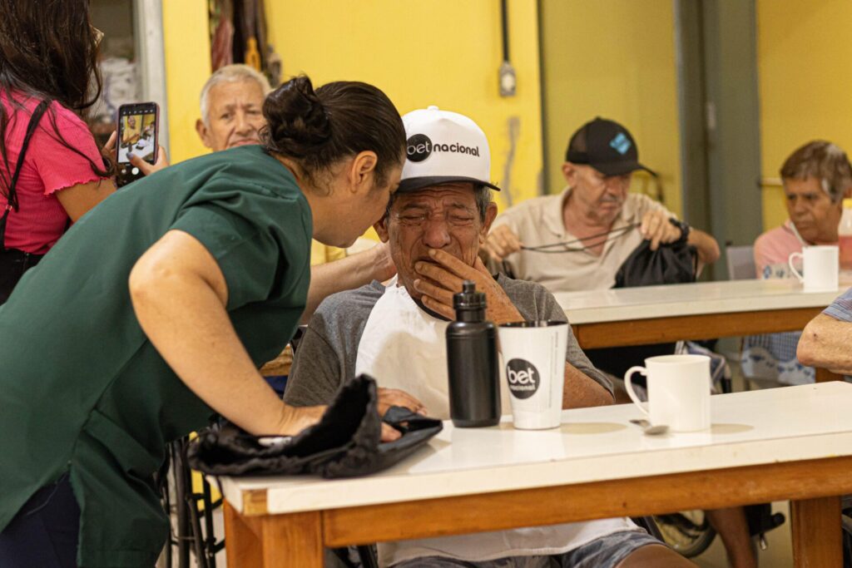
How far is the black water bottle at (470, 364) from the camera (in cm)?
345.7
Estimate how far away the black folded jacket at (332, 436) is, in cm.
322.8
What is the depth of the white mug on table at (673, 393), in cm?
337.6
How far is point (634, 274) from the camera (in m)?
6.772
